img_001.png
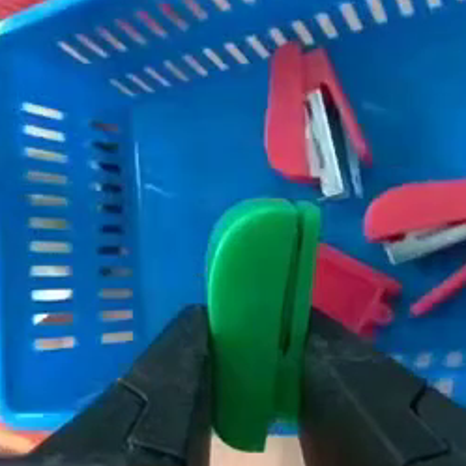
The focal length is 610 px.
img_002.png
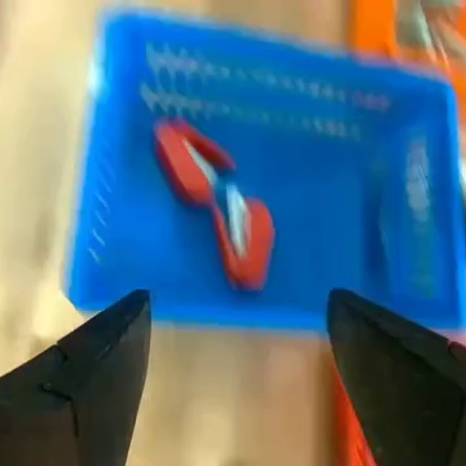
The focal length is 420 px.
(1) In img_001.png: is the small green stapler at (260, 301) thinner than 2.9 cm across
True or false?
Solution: True
